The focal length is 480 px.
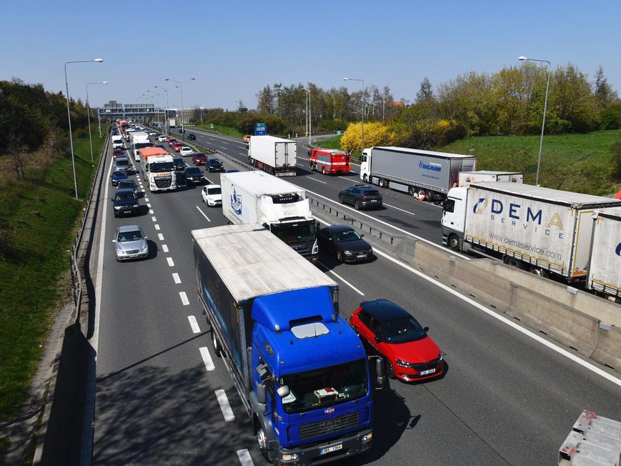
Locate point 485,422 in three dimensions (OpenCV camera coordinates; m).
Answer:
(3.90, 4.21, 10.83)

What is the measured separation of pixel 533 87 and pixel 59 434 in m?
70.4

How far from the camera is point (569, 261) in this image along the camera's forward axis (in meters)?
17.9

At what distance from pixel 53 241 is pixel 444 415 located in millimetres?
22691

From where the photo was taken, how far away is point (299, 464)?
28.4 ft

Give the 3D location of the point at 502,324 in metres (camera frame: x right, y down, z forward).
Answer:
(6.36, 3.02, 16.11)

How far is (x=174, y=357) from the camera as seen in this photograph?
46.1 feet

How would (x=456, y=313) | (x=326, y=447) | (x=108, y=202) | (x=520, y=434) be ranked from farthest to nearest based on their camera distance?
(x=108, y=202) > (x=456, y=313) > (x=520, y=434) > (x=326, y=447)

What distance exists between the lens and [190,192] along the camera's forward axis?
43.8 metres

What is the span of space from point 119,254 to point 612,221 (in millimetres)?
20516

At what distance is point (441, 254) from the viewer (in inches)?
816

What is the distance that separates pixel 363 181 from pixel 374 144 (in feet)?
63.8

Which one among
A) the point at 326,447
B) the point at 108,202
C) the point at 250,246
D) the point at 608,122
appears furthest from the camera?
the point at 608,122

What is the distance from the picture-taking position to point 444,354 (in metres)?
14.1

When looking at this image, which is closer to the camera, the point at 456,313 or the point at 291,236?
the point at 456,313

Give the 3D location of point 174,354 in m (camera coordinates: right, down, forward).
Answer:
(-4.06, 3.62, 14.21)

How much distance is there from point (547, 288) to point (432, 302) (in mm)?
3986

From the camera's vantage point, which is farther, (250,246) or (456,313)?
(456,313)

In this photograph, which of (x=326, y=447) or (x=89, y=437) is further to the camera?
(x=89, y=437)

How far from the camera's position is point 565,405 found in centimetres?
1149

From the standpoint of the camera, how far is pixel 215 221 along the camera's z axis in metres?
31.9

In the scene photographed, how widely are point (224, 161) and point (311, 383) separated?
187 ft

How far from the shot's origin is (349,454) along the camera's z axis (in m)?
8.94
